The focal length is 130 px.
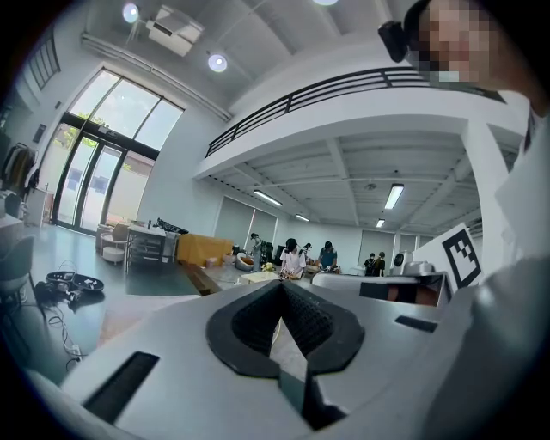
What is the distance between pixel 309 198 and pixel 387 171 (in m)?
2.224

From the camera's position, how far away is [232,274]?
360.4cm

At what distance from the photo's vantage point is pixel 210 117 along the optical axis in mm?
3191

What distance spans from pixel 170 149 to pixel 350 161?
4.120 meters

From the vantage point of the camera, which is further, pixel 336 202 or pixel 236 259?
pixel 236 259

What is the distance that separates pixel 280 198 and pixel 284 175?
60.34 inches

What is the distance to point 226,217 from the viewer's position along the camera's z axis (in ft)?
14.237

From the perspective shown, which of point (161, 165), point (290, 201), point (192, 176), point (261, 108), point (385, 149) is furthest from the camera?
point (290, 201)

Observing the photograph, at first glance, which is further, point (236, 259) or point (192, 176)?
point (236, 259)

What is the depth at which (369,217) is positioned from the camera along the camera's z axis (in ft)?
13.069

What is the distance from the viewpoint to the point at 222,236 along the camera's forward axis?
14.028 feet

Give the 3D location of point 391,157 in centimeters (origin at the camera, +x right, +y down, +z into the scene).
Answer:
(151.3, -80.7, 130.0)

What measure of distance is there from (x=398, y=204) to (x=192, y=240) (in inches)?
217.50

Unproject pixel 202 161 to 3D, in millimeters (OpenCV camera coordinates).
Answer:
(-1964, -1499, 2961)

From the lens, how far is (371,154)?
140.0 cm

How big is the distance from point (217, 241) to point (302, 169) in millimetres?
3365

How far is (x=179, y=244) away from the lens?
9.942ft

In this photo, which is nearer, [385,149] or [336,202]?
[385,149]

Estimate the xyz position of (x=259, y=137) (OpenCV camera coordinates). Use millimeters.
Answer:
(-241, -1055, 1533)

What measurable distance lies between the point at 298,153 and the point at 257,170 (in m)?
1.154

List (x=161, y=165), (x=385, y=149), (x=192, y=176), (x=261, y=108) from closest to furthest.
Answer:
(x=385, y=149)
(x=261, y=108)
(x=161, y=165)
(x=192, y=176)

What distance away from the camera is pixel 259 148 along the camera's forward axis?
1537 millimetres

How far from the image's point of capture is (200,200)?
3518 mm
